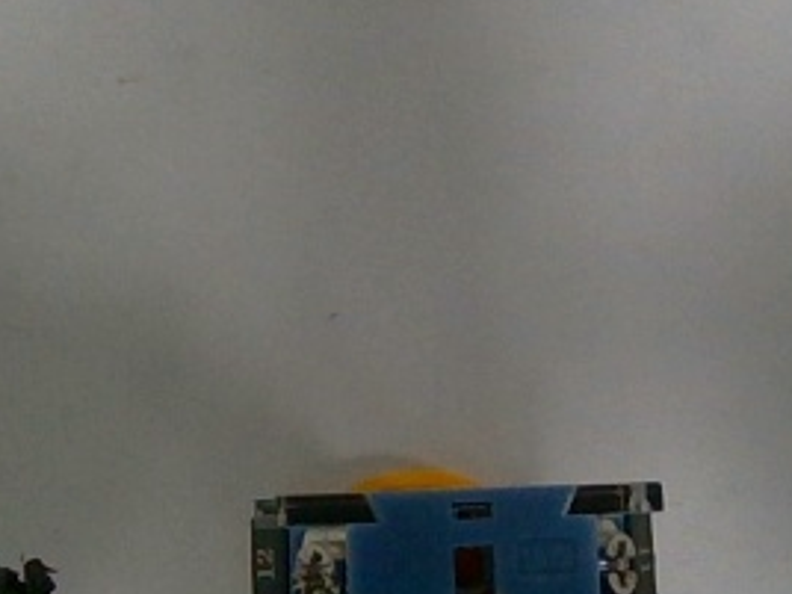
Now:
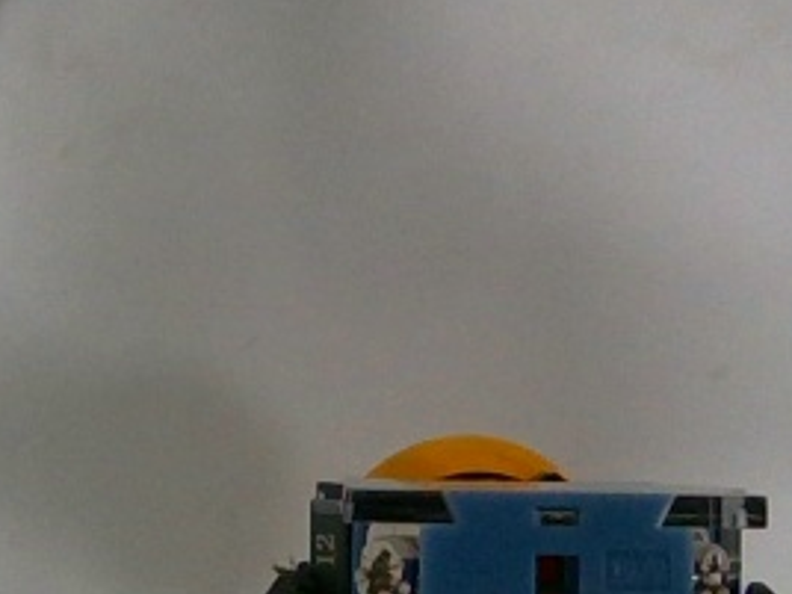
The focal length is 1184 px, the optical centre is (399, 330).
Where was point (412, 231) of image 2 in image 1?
[524, 189]
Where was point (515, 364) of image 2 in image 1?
[640, 351]
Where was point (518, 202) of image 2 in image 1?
[650, 158]
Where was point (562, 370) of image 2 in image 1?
[694, 360]
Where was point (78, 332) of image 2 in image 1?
[134, 295]
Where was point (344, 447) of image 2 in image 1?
[438, 441]
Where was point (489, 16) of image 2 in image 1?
out of view
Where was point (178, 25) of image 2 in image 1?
out of view
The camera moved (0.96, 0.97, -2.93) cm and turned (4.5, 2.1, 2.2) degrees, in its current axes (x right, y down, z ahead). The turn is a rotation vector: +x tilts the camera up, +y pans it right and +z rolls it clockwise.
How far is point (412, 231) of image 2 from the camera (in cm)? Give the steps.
Match in image 1: (524, 189)
Lens distortion: small
Without the rotation = (524, 189) rotated by (-4.5, -2.1, -2.2) degrees = (476, 279)
Disparity in x = 476 - 412 = 64 px
Pixels from centre = 476 - 399 = 77 px
Depth = (focal length · move right - pixels from centre · move ahead) / disparity = (1184 · 0.96 - 77 · (-2.93)) / 64 = (1136.64 - (-225.61)) / 64 = 1362.25 / 64 = 21.3 cm
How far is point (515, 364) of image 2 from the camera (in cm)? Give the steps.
Match in image 1: (640, 351)
Lens distortion: small
Without the rotation = (640, 351) rotated by (-4.5, -2.1, -2.2) degrees = (598, 435)
Disparity in x = 598 - 515 = 83 px
Pixels from centre = 598 - 399 = 199 px
Depth = (focal length · move right - pixels from centre · move ahead) / disparity = (1184 · 0.96 - 199 · (-2.93)) / 83 = (1136.64 - (-583.07)) / 83 = 1719.71 / 83 = 20.7 cm
